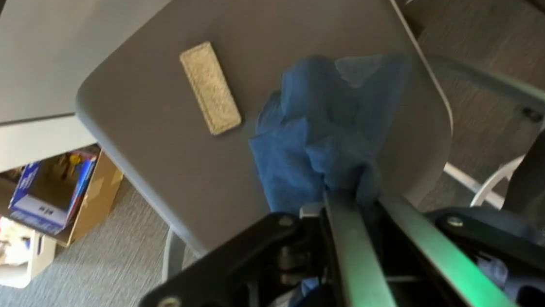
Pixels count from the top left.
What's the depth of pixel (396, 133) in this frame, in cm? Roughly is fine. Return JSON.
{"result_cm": 55}

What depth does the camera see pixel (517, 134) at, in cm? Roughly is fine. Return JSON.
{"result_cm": 132}

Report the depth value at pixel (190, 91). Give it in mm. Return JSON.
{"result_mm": 542}

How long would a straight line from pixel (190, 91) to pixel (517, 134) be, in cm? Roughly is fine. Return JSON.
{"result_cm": 130}

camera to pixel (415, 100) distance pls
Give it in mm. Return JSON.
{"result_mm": 536}

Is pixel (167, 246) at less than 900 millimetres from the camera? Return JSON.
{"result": true}

